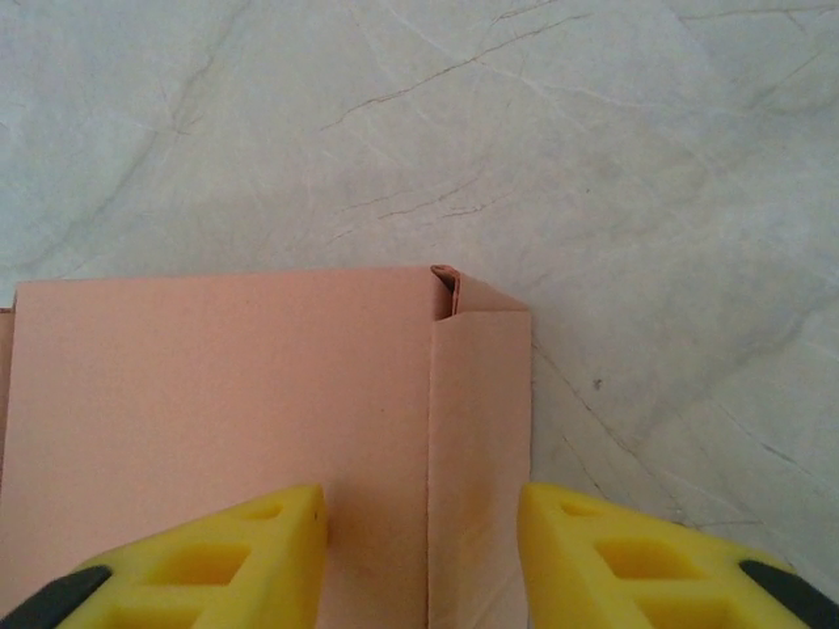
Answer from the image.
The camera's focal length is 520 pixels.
[request] Does the TCP fall short of the cardboard near (171, 400) after 4.9 cm along its heading? Yes or no?
[reply] No.
[request] In the wrist view, how should the gripper be shifted to sit in line with the cardboard near (171, 400)? No need to be exact.
[reply] Left 6 cm; up 0 cm.
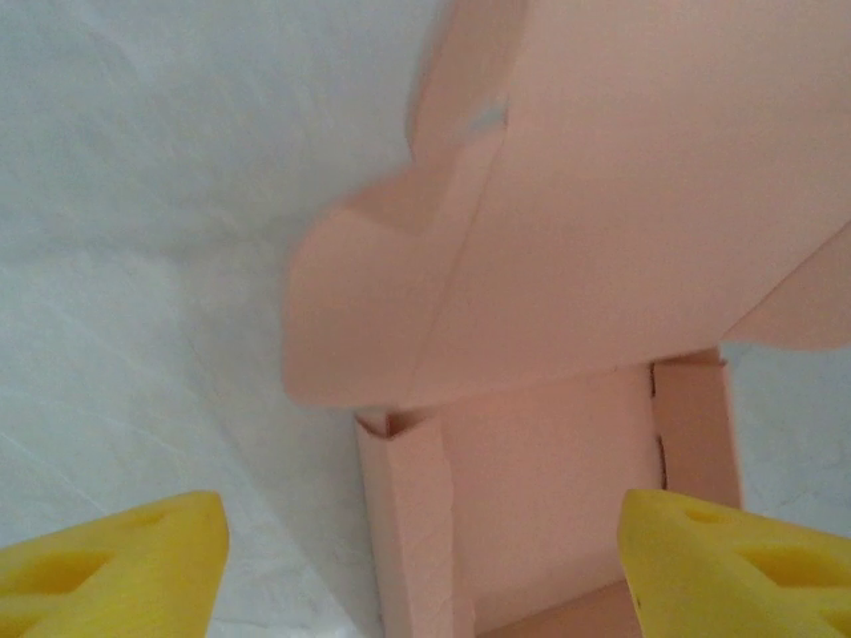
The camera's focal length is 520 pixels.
[request] Does the TCP fall short of the paper box near (512, 472) after 8 cm along its heading? Yes or no?
[reply] Yes.
